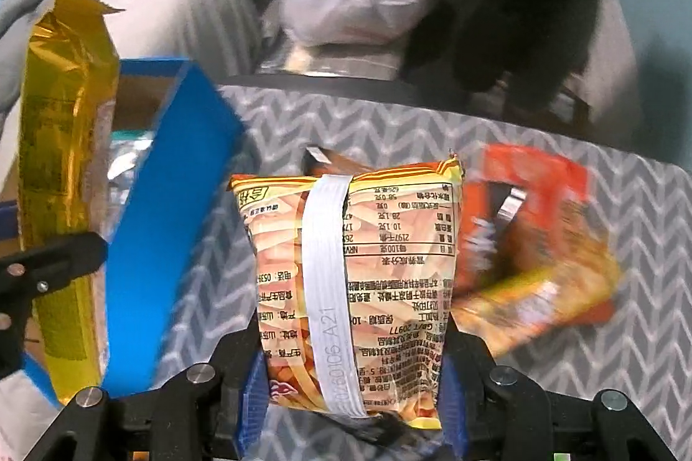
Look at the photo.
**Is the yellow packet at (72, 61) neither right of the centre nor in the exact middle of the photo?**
yes

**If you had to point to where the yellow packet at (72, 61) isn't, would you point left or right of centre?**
right

